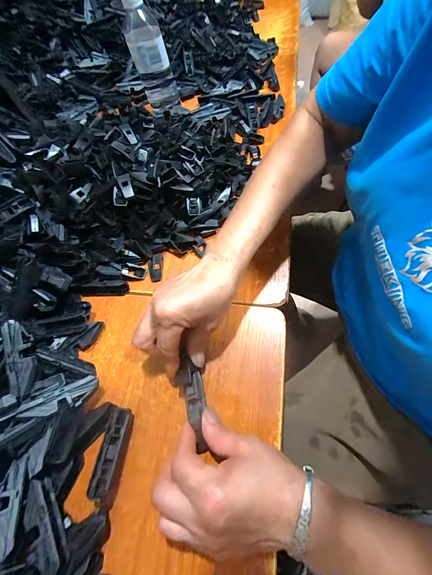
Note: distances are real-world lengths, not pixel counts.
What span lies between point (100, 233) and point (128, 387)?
0.20 m

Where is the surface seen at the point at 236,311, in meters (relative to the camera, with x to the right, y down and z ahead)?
(0.028, 0.025, 0.361)

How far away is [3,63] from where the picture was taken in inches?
22.05

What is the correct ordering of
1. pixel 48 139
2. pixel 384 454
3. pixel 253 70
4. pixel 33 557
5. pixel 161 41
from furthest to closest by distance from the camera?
pixel 253 70
pixel 161 41
pixel 48 139
pixel 384 454
pixel 33 557

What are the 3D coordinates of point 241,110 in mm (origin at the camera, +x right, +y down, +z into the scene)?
(51, -357, 504)

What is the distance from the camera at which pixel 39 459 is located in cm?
30.6

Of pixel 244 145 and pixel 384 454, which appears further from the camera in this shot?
pixel 244 145

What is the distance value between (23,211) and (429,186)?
0.45 meters

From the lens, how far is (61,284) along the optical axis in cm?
34.8

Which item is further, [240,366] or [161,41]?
[161,41]

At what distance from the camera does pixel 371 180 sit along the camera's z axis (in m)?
0.25

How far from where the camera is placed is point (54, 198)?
14.48 inches

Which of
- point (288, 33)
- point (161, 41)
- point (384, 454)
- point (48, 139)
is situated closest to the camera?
point (384, 454)

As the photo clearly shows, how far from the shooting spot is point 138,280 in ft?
1.32

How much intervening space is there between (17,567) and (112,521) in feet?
0.24

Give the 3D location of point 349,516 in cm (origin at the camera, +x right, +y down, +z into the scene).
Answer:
(10.3, 17.0, 23.8)

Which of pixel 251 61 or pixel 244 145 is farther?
pixel 251 61

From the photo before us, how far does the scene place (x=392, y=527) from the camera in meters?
0.23

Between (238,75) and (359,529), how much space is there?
0.74m

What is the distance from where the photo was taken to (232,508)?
23.5 cm

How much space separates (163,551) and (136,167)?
424mm

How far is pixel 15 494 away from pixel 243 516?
0.20m

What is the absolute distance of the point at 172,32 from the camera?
22.84 inches
